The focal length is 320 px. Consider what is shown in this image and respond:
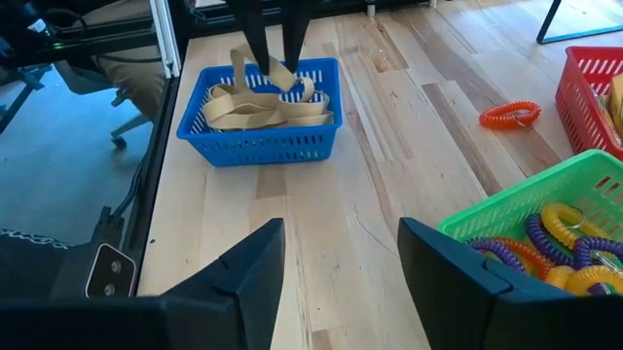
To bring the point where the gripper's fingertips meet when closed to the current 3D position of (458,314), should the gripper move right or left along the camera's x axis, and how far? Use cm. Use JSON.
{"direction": "right", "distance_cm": 2.1}

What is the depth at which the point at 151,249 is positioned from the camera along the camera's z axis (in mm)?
282

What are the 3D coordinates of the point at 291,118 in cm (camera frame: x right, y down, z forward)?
(-2.5, -5.4, 29.6)

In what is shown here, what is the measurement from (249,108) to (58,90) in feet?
7.312

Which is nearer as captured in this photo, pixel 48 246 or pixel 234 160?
pixel 234 160

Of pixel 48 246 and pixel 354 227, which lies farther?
pixel 48 246

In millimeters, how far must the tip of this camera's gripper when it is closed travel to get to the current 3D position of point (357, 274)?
157

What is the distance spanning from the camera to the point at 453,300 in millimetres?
72

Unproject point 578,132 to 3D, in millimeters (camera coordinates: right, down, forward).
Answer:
(251, -41, 300)

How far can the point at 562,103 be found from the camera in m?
0.337

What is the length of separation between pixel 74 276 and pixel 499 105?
432 millimetres

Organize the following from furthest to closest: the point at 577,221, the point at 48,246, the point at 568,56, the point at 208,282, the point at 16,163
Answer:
the point at 16,163
the point at 48,246
the point at 568,56
the point at 577,221
the point at 208,282

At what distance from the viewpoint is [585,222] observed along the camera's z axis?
25.1 cm

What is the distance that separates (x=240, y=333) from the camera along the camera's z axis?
0.060 meters

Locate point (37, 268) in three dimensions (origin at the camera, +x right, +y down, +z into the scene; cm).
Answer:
(-53.7, 17.9, 59.7)

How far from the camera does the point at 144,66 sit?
804 millimetres

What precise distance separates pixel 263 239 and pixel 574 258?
0.781 ft

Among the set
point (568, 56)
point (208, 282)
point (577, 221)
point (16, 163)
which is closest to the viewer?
point (208, 282)

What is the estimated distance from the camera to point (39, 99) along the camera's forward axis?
1.861m

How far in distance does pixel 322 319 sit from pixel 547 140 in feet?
0.947

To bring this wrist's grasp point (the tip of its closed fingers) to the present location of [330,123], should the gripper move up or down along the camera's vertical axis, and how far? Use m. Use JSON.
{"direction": "up", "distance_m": 0.068}

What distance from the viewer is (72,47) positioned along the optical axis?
769mm

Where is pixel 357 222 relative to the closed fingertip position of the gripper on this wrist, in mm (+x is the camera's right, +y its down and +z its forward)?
(25, 23, 174)

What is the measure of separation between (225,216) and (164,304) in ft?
0.899

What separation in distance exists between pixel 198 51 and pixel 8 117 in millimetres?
2004

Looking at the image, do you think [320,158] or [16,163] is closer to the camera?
[320,158]

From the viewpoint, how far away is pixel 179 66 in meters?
0.464
